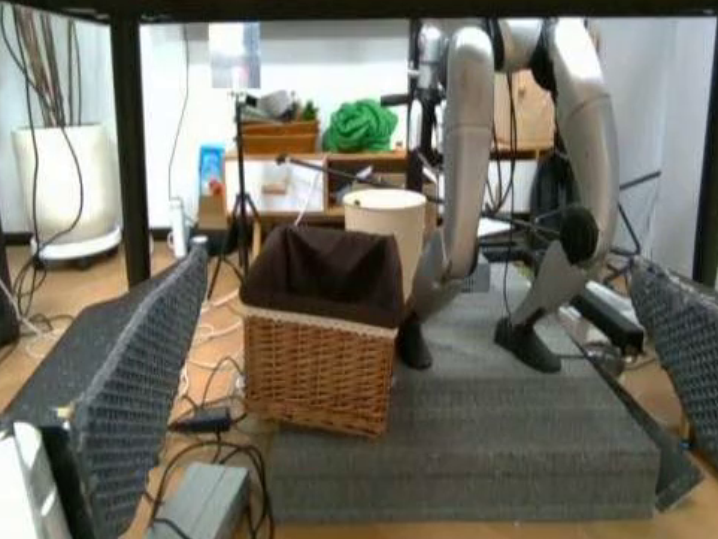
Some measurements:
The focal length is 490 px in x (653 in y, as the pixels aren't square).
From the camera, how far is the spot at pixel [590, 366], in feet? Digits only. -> 3.9
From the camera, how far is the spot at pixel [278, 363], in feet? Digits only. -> 3.2
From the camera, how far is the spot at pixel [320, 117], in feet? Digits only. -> 8.3
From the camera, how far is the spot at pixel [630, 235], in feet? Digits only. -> 6.3
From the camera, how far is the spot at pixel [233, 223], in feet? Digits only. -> 7.8
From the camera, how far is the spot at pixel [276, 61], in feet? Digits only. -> 8.2
